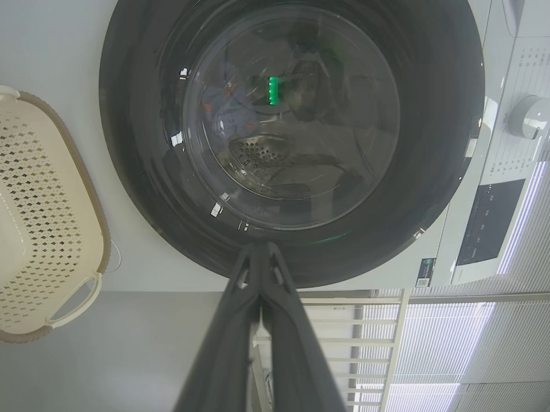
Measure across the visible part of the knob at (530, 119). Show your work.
True span ≈ 5.2 cm
Endpoints: (526, 138), (537, 96)
Apparent span = √((537 − 526)² + (138 − 96)²) = 43 px
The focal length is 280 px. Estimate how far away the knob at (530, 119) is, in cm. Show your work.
Depth = focal length × true span / apparent span = 280 × 5.2 / 43 = 33.9 cm
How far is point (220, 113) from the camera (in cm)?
37.7
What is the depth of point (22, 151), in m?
0.405
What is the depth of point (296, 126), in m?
0.374
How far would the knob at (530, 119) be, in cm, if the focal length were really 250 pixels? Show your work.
Depth = focal length × true span / apparent span = 250 × 5.2 / 43 = 30.2 cm
